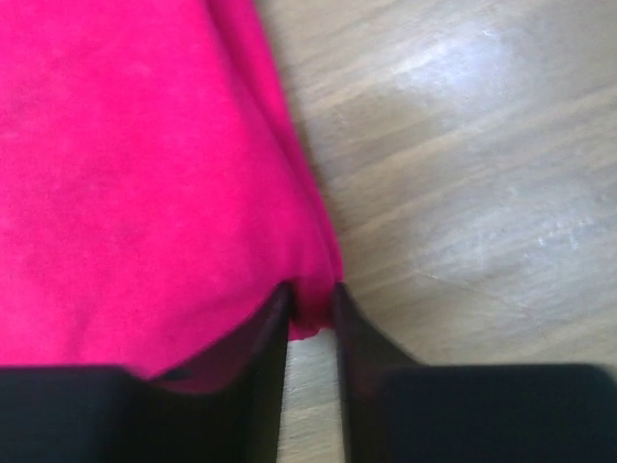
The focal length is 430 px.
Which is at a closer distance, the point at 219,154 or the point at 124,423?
the point at 124,423

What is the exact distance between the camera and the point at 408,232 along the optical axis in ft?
0.47

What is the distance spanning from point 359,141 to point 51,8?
107 mm

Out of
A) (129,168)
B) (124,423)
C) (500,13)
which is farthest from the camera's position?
(129,168)

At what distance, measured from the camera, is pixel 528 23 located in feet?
0.41

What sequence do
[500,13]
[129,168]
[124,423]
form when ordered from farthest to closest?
1. [129,168]
2. [500,13]
3. [124,423]

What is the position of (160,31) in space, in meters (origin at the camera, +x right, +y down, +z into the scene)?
(-0.047, -0.063, 0.137)

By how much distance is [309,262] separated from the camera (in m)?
0.14

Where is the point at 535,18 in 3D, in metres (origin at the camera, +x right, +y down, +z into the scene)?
(0.067, -0.063, 0.124)

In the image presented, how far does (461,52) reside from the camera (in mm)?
129

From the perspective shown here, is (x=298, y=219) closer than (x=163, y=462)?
No

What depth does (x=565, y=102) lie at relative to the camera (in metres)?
0.13

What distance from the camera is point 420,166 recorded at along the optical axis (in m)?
0.14

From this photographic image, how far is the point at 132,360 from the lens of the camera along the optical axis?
16.5 cm

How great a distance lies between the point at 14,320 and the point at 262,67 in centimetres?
13.4

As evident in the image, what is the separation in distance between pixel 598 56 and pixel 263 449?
0.456 ft

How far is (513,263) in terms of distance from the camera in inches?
5.54

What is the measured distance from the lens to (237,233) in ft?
0.48

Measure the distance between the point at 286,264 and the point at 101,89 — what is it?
0.277 ft

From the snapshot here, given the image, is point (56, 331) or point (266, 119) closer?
point (266, 119)

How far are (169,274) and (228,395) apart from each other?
4.11 inches

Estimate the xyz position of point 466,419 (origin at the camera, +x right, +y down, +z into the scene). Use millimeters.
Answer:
(12, 14, 31)
